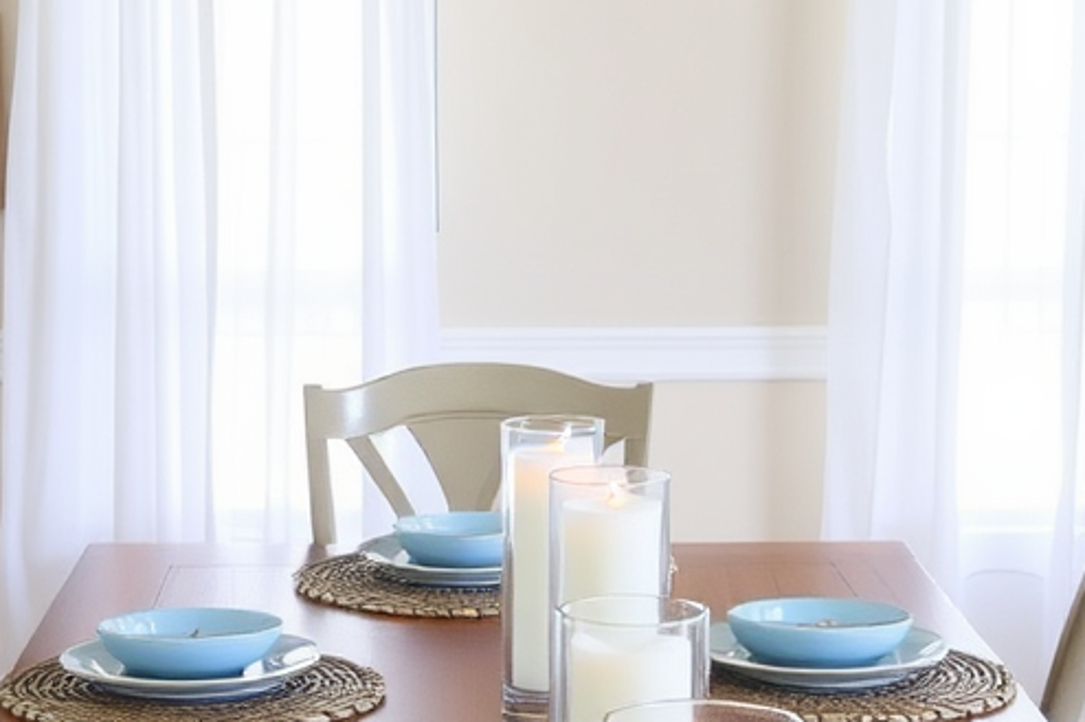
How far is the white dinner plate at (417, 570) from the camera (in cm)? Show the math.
Endpoints: (361, 549), (500, 584)
True size ≈ 15.6 cm
Apparent size = √((500 - 361)² + (584 - 549)²) = 143 px
Focal length ≈ 2680 px
Distance from the camera = focal length · true size / apparent size = 2680 · 15.6 / 143 = 292.4 cm
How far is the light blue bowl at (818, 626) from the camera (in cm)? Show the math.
Endpoints: (725, 622), (912, 622)
True size ≈ 17.2 cm
Apparent size = 912 - 725 = 187 px
Distance from the camera = focal length · true size / apparent size = 2680 · 17.2 / 187 = 246.5 cm
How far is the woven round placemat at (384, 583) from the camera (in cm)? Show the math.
Endpoints: (297, 572), (500, 607)
True size ≈ 21.8 cm
Apparent size = √((500 - 297)² + (607 - 572)²) = 206 px
Distance from the camera = focal length · true size / apparent size = 2680 · 21.8 / 206 = 283.6 cm
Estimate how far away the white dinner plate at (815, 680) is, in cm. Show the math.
Endpoints: (709, 655), (945, 657)
True size ≈ 21.6 cm
Apparent size = √((945 - 709)² + (657 - 655)²) = 236 px
Distance from the camera = focal length · true size / apparent size = 2680 · 21.6 / 236 = 245.3 cm
